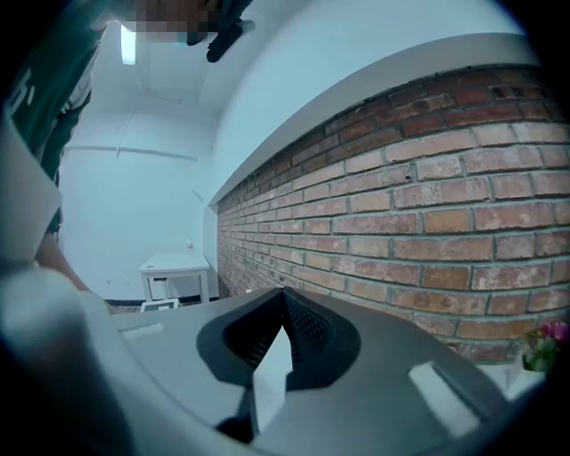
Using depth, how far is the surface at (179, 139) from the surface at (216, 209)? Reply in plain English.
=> 4.2ft
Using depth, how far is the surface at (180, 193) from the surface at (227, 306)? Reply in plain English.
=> 6.9ft
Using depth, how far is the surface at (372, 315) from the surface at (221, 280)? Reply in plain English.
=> 6.0ft
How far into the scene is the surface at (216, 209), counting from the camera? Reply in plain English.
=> 5.9ft from the camera.
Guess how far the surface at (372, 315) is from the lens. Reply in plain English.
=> Looks like 0.2ft.
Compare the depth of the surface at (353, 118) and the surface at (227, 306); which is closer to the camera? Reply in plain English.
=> Pretty sure it's the surface at (227, 306).
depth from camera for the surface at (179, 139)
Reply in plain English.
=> 4.9ft from the camera.
